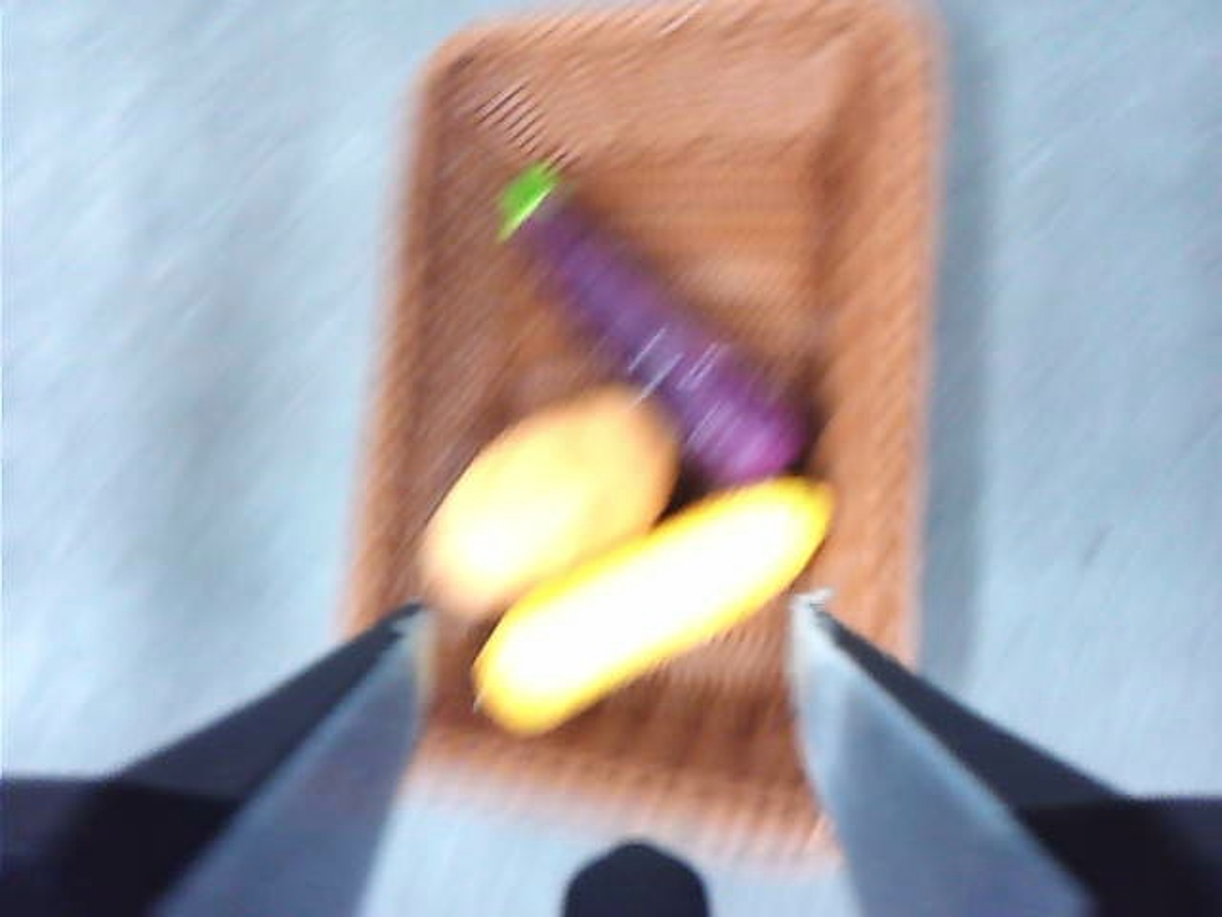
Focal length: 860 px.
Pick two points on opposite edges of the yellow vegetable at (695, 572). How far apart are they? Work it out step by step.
Real span ≈ 14.9 cm
Edges: (478, 695), (829, 497)
Span in the image = √((829 − 478)² + (695 − 497)²) = 403 px
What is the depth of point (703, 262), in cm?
35.6
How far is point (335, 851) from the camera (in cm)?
9.1
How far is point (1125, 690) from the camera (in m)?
0.288
